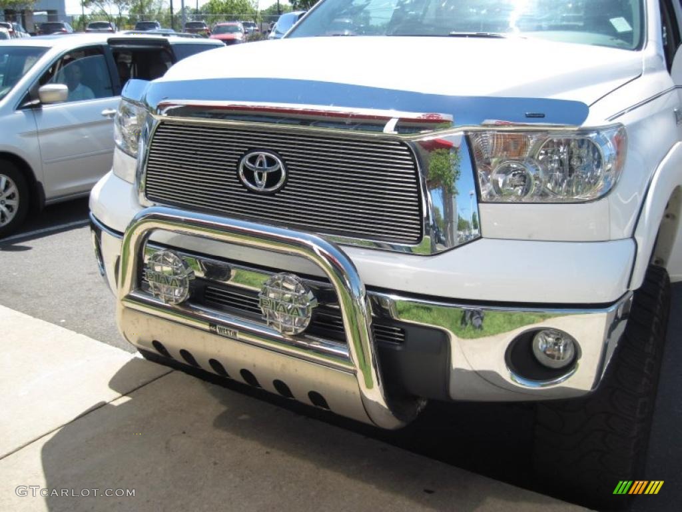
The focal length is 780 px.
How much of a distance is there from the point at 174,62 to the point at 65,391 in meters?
4.91

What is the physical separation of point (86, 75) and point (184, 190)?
16.0 feet

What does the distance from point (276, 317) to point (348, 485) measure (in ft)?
2.66

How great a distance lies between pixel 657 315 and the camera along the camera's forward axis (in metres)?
2.68

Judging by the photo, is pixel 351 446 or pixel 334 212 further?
pixel 351 446

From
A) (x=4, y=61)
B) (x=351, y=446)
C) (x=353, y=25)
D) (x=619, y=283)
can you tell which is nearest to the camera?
(x=619, y=283)

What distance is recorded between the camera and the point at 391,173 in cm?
238

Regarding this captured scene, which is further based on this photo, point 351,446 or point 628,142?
point 351,446

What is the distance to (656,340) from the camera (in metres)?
2.67

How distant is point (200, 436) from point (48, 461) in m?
0.59

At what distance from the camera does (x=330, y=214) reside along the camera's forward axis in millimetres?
2496

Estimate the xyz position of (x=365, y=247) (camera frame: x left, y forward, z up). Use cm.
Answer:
(-8, 244, 3)

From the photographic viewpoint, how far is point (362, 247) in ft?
8.02

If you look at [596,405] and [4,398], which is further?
[4,398]

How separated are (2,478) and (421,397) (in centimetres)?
162

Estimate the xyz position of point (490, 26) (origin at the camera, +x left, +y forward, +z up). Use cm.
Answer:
(-64, 336, 99)

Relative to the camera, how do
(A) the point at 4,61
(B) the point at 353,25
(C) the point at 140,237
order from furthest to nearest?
(A) the point at 4,61 > (B) the point at 353,25 > (C) the point at 140,237

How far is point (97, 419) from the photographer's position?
3361 millimetres

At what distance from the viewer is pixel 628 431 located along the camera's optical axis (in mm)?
2600

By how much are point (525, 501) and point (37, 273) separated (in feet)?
13.1

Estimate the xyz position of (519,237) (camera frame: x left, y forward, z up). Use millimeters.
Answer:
(-531, 2332, 57)

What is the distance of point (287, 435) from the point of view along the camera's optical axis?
3.27 m

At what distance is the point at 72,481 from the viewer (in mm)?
2916
